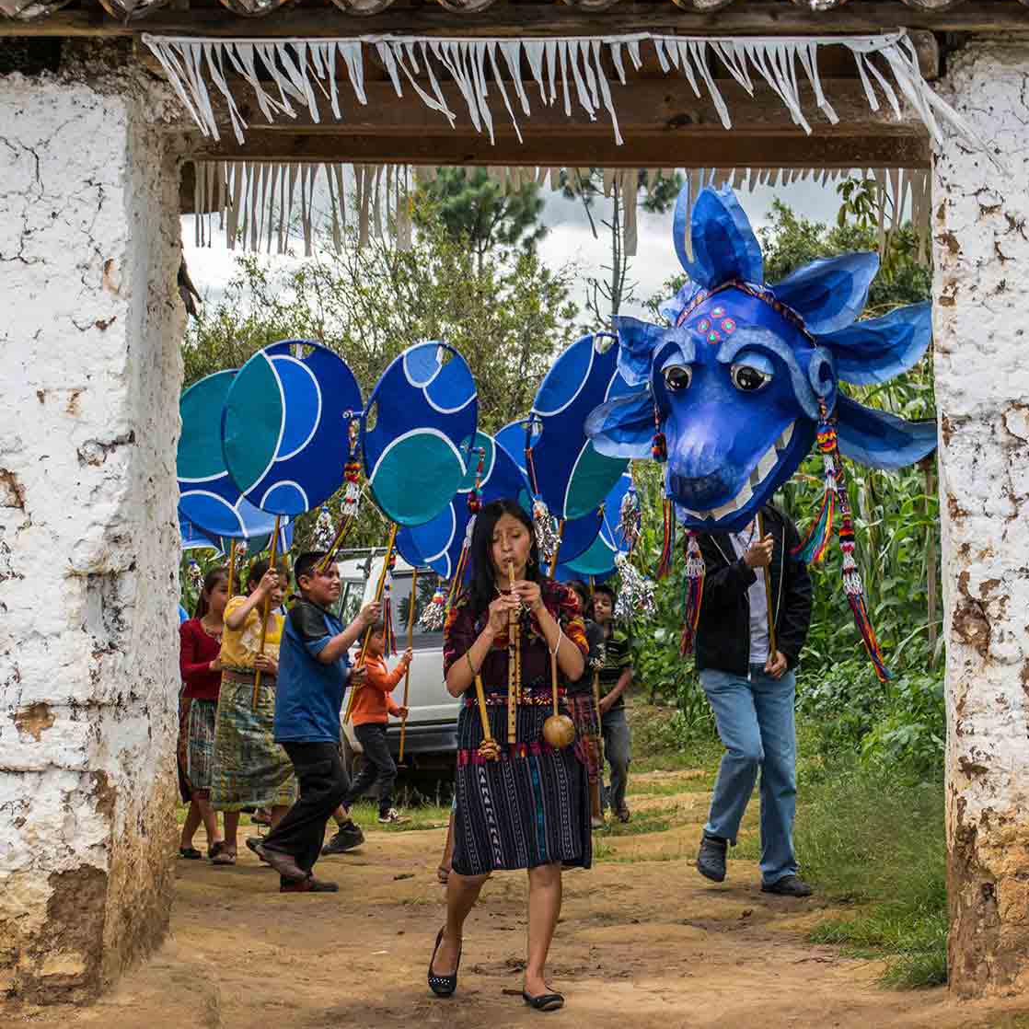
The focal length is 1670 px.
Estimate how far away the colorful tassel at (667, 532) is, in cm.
628.5
